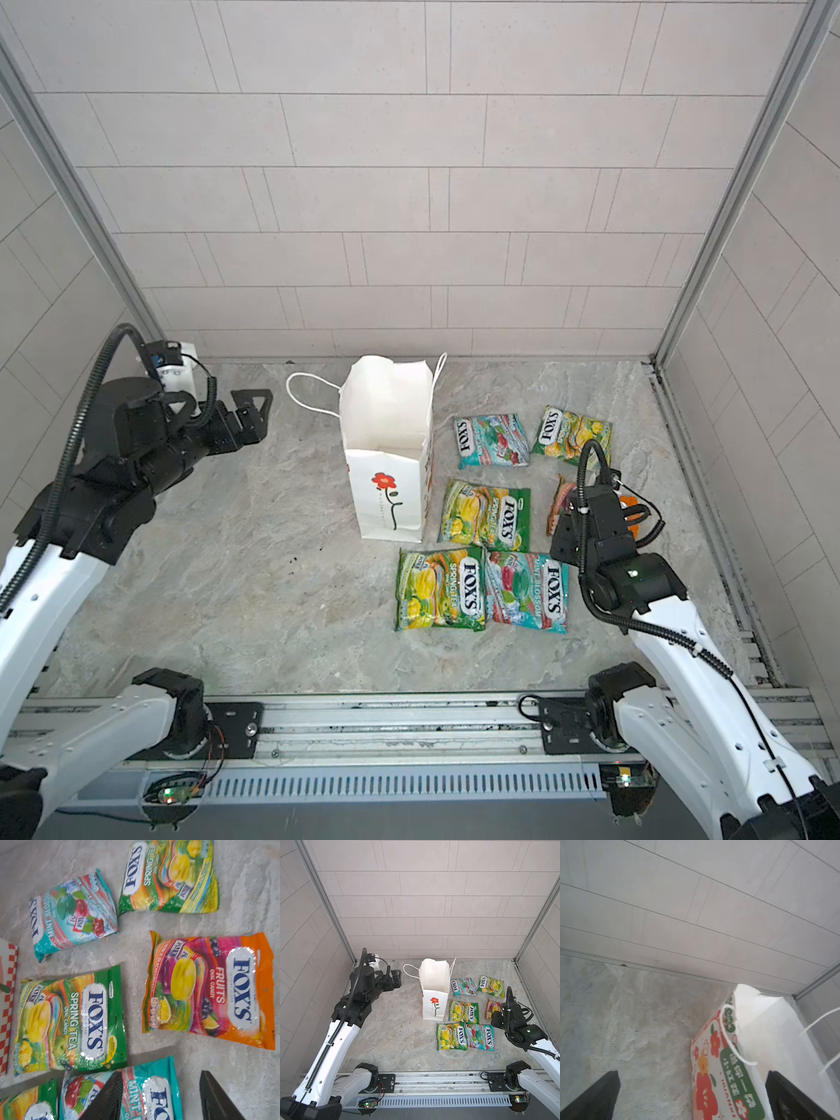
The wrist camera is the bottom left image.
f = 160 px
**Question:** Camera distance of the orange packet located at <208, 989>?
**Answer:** 19.9 cm from the camera.

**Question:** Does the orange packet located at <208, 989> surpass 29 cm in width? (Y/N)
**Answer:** N

